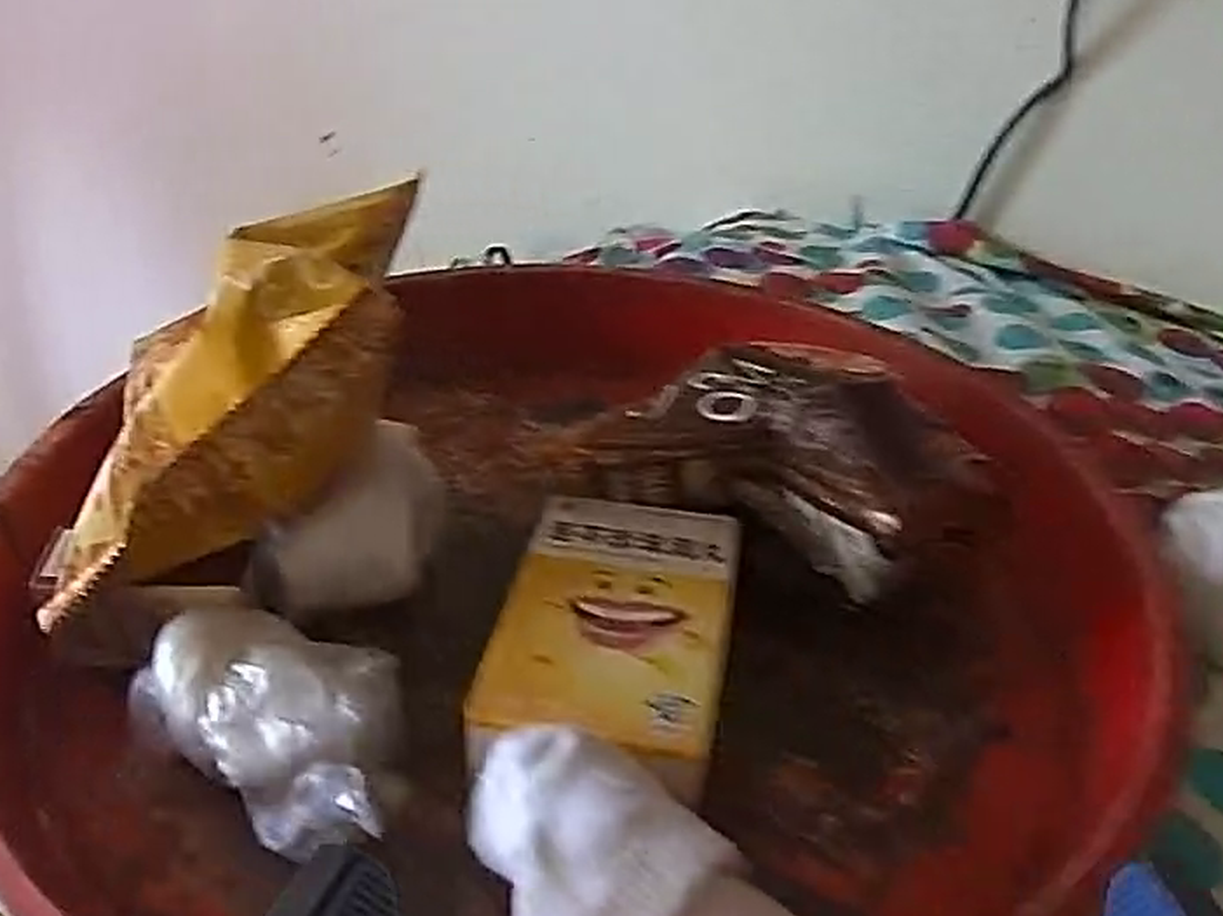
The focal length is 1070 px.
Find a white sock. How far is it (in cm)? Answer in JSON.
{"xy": [645, 899], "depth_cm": 17.5}
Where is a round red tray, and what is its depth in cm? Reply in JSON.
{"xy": [1133, 577], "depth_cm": 26.9}
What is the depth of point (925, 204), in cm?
55.6
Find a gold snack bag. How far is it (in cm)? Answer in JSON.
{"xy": [253, 403], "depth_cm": 21.2}
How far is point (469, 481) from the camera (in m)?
0.338
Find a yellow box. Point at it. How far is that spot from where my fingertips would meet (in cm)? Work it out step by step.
Where the fingertips would meet: pixel (743, 834), depth ~ 13.1 cm
Yellow box: pixel (610, 646), depth ~ 23.7 cm
Forward = object depth - fingertip depth = 23.7 - 13.1 = 10.6 cm
Right of the fingertips ~ -3.0 cm
Down from the fingertips ~ -1.4 cm
Straight-line distance = sqrt(forward**2 + right**2 + down**2) = sqrt(10.6**2 + (-3.0)**2 + (-1.4)**2) = 11.1 cm
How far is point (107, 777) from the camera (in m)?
0.222
